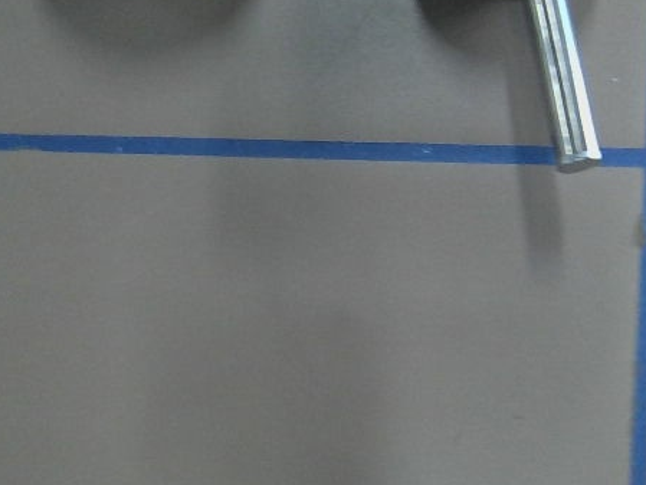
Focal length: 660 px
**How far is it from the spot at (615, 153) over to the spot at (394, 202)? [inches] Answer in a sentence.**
The distance is about 4.7 in.

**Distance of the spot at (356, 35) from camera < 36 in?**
yes

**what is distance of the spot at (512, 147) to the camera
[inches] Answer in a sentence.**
That's 14.1 in.

